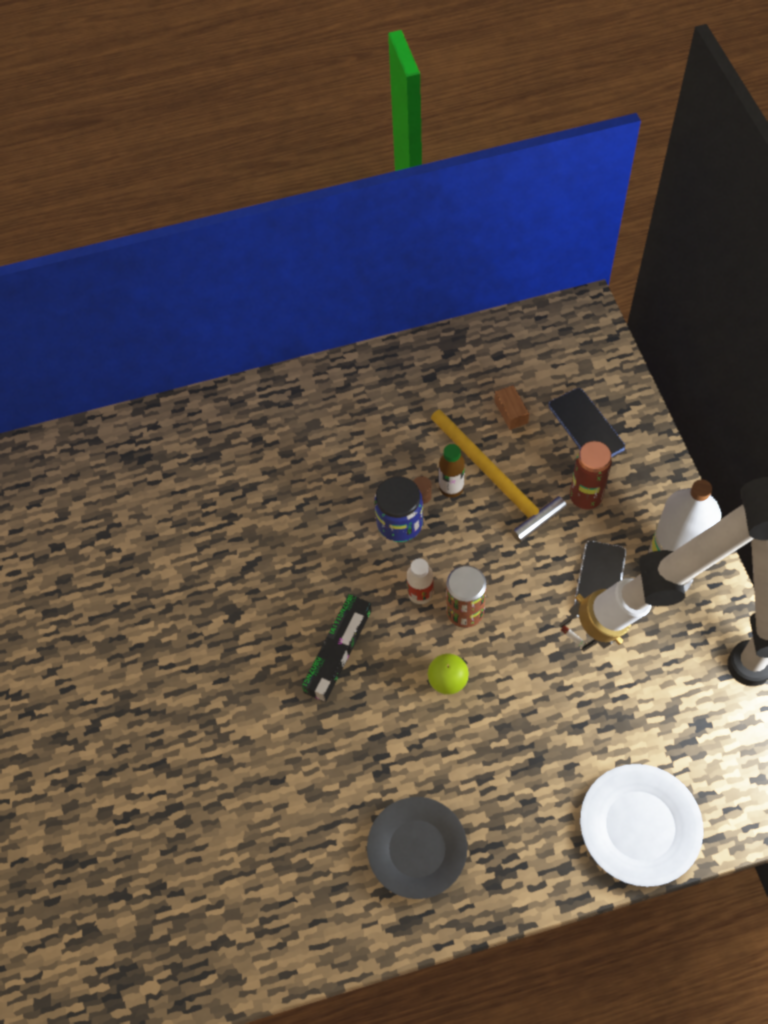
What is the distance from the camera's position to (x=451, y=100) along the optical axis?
3914mm

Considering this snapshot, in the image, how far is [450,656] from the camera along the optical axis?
1924 millimetres

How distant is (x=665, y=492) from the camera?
2.117 m

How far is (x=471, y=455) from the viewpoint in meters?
2.150

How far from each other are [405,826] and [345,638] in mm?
328

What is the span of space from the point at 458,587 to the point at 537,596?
19.0 cm

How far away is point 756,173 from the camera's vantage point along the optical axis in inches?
70.80

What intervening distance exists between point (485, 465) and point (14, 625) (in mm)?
897

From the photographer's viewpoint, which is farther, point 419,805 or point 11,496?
point 11,496

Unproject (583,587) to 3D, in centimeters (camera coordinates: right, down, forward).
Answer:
(35.1, 13.3, 202.6)

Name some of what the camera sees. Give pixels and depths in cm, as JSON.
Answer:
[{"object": "hammer", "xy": [502, 481], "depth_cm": 211.5}, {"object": "phone", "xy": [584, 421], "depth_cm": 218.8}]

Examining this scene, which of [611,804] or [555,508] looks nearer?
[611,804]

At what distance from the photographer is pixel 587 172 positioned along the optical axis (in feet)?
6.785

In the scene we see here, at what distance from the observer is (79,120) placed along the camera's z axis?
12.952 ft

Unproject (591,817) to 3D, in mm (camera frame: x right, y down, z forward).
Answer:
(330, 486, 1832)

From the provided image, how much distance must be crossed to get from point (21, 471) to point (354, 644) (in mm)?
740

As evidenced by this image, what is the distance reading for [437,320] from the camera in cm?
232.2

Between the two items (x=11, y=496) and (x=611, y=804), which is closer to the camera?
(x=611, y=804)
